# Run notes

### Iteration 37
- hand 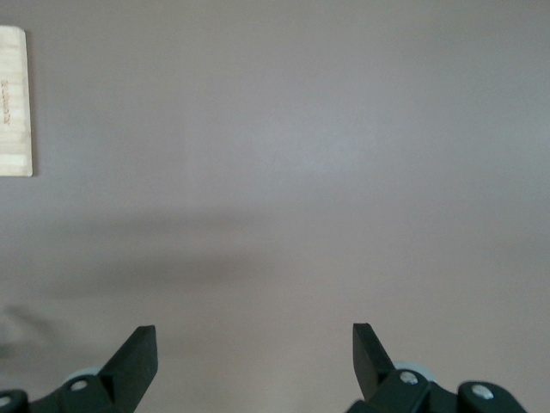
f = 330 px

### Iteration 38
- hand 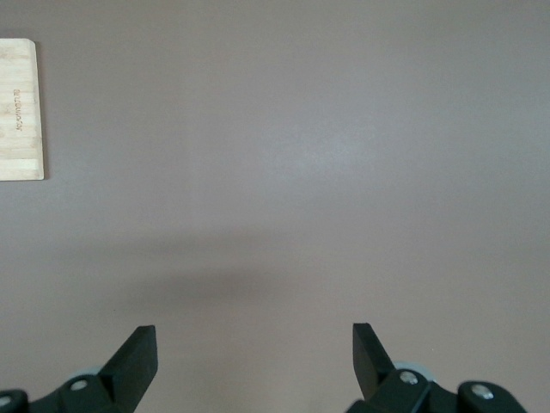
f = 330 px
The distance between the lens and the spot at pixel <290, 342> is 0.621 m.
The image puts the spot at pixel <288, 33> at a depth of 0.584 m.
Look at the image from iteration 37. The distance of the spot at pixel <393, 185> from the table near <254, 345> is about 0.392 m.
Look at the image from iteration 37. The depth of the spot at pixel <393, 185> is 0.607 m.
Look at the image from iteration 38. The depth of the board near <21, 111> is 0.570 m.
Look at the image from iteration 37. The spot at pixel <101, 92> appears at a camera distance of 0.564 m.
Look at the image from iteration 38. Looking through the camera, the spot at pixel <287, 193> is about 0.603 m away.
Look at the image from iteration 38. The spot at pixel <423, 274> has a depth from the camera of 0.616 m.
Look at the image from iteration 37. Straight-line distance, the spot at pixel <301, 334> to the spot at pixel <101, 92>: 0.558 m.
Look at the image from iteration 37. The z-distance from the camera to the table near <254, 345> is 0.622 m.
